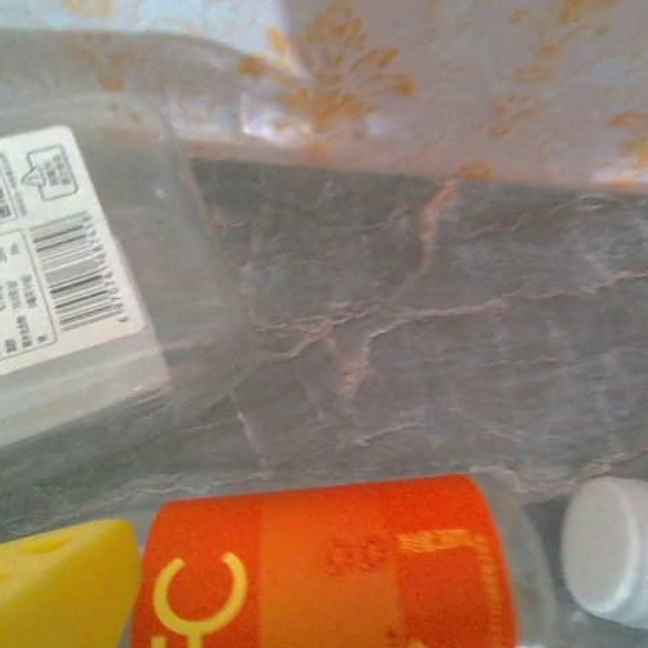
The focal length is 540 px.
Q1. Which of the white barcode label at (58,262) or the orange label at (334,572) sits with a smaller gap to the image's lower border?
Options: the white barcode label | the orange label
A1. the orange label

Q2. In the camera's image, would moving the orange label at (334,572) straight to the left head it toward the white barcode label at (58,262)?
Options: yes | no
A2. yes

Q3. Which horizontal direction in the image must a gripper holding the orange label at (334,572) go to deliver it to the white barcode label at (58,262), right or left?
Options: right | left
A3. left

